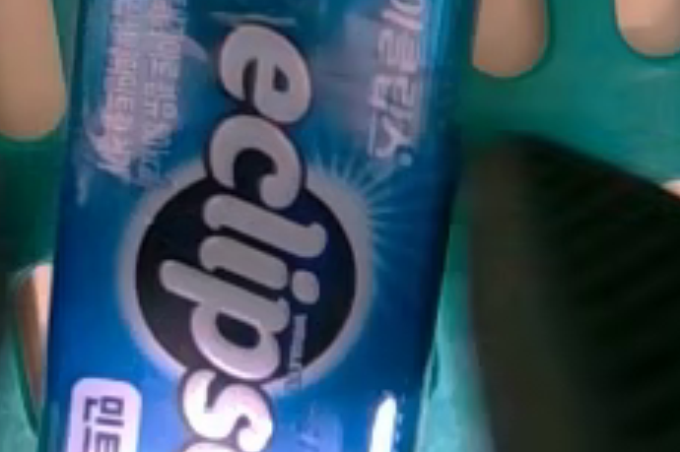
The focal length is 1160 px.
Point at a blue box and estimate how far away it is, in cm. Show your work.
Location: (270, 60)
Endpoints: (55, 268), (431, 311)
Apparent span = √((431 - 55)² + (311 - 268)²) = 378 px
True span ≈ 3.7 cm
Distance from the camera = focal length · true span / apparent span = 1160 · 3.7 / 378 = 11.4 cm
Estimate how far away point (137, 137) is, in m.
0.112
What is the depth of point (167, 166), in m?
0.113
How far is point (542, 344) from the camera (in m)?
0.091
